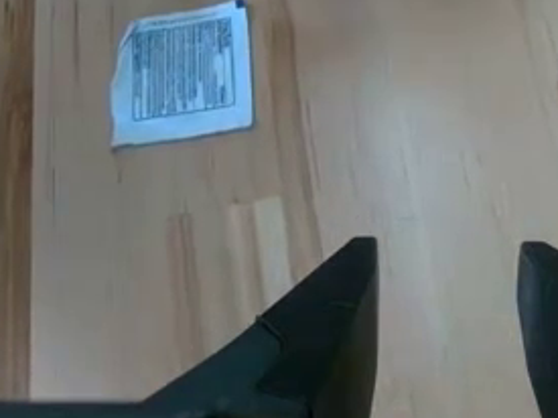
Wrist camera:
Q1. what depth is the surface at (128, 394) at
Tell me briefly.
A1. 21.7 cm from the camera.

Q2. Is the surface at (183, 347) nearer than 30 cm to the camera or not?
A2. Yes

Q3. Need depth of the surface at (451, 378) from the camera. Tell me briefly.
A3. Approximately 18.8 cm.

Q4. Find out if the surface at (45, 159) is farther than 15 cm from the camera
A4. Yes

